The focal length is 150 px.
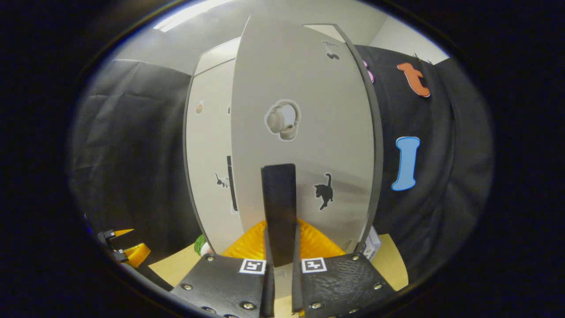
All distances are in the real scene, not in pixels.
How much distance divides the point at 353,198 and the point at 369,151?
93mm

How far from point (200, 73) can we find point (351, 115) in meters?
0.496

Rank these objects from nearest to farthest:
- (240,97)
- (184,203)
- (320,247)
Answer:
(320,247)
(240,97)
(184,203)

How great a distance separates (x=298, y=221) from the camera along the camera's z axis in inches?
4.69

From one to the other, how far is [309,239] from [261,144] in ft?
0.352

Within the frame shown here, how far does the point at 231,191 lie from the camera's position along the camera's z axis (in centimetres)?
31.6

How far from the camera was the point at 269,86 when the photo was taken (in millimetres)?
134

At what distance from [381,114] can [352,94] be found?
47.8 cm

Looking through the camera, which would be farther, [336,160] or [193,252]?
[193,252]

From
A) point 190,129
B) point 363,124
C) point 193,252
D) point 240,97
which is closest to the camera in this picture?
point 240,97

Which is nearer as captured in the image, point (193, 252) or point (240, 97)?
point (240, 97)

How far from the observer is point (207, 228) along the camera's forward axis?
0.400m

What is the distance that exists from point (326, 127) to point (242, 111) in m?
0.102

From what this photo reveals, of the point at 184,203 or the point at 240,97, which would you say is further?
the point at 184,203

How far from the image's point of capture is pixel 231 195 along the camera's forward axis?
1.121ft

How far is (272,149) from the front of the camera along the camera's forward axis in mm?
141

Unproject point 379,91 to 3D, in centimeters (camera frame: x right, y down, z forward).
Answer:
(45.5, -38.2, 47.2)

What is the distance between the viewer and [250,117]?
0.132 metres

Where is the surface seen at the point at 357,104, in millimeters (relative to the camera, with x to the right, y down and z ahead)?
(122, -107, 191)

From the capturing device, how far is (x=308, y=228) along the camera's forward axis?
112mm

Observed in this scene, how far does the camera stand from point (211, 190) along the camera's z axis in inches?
14.13

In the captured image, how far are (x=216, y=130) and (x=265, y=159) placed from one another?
25.8cm

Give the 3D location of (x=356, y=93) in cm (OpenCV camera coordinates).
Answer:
(12.4, -13.2, 19.0)
